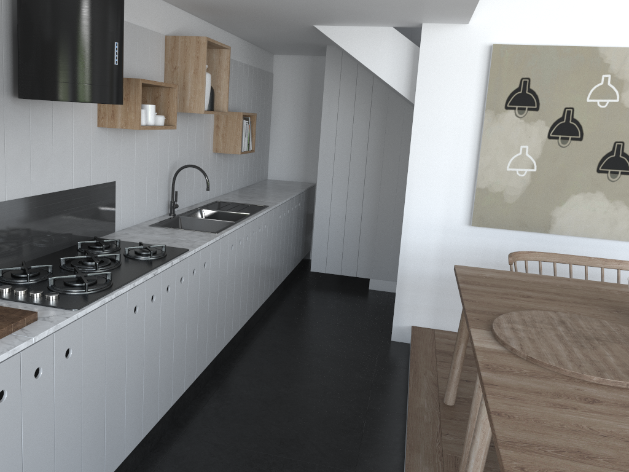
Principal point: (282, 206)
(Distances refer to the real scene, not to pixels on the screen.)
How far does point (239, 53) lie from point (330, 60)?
33.4 inches

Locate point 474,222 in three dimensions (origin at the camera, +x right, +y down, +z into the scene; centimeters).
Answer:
(132, 11, 375)

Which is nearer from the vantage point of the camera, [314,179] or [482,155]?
[482,155]

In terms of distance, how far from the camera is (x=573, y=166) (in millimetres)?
3551

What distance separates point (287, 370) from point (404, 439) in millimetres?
925

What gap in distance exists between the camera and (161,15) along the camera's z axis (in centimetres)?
345

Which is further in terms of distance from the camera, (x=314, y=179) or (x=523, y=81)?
(x=314, y=179)

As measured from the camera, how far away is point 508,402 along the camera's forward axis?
1440mm

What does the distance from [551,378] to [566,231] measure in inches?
91.3

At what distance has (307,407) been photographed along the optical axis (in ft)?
10.0

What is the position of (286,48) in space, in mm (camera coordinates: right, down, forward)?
(29, -1602, 5506)

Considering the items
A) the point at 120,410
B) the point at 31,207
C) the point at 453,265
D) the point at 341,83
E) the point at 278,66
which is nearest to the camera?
the point at 120,410

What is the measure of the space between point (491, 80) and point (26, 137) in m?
2.83

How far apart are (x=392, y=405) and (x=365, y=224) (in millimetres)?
2303

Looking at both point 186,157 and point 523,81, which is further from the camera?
point 186,157

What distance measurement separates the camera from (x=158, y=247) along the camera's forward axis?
2.83 m

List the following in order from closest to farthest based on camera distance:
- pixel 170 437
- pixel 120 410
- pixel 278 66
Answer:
pixel 120 410 → pixel 170 437 → pixel 278 66

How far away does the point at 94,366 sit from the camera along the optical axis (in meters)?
2.02

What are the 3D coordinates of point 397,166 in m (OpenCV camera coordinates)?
(1.06, -0.38, 5.06)

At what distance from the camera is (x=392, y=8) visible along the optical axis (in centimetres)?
330

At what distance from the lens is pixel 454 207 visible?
3.83m

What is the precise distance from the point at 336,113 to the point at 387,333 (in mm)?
2103

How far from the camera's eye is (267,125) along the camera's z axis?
19.9 ft
